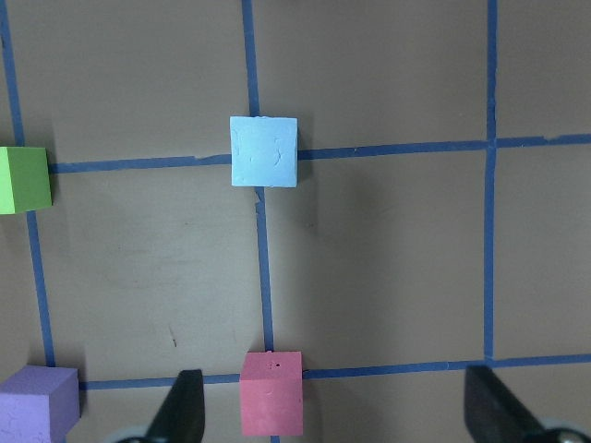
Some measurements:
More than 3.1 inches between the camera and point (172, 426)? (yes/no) Yes.
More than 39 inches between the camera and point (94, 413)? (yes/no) No.
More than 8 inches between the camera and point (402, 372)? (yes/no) Yes.
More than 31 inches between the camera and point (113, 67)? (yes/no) No.
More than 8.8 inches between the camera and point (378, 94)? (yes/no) Yes.
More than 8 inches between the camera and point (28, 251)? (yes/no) Yes.
